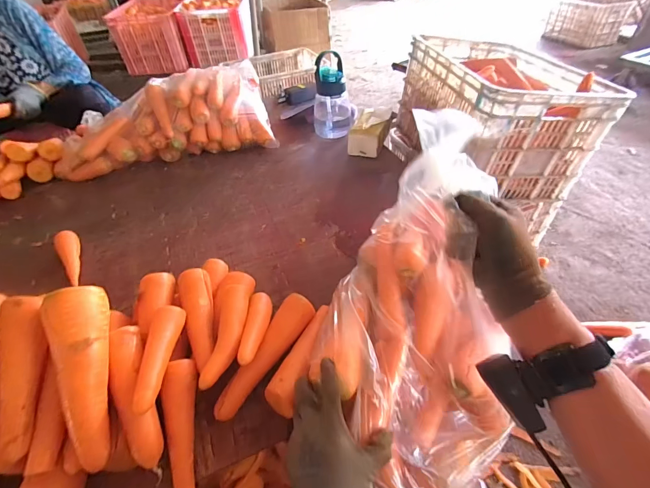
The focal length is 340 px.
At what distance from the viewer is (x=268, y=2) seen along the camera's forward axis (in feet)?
7.161

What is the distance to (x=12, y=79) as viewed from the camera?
121.3 cm

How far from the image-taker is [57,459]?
1.283 feet

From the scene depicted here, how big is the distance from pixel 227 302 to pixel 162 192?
1.605 feet

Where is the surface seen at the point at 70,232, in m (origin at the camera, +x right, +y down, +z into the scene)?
(-0.542, -0.025, 0.728)

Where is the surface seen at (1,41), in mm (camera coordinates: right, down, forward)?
(-1090, -682, 1159)

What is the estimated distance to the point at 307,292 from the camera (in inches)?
24.86

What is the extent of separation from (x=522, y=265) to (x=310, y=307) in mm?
332

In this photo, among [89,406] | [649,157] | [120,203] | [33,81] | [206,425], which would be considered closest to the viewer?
[89,406]

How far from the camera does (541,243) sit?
1106 millimetres

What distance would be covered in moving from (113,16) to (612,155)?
238.9 centimetres

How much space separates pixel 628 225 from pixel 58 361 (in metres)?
1.570

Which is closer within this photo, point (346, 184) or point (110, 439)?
point (110, 439)

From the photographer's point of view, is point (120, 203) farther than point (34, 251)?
Yes

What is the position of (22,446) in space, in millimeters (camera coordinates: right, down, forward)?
(-340, 227, 386)

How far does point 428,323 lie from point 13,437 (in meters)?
0.512

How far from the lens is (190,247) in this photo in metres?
0.719

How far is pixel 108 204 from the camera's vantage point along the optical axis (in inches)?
33.71

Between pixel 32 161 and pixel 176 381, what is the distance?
82.1 centimetres

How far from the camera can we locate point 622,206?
1208 millimetres

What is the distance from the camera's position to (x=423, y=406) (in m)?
0.433

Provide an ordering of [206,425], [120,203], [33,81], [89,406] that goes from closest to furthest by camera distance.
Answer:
[89,406] → [206,425] → [120,203] → [33,81]

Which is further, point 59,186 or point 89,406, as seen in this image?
point 59,186
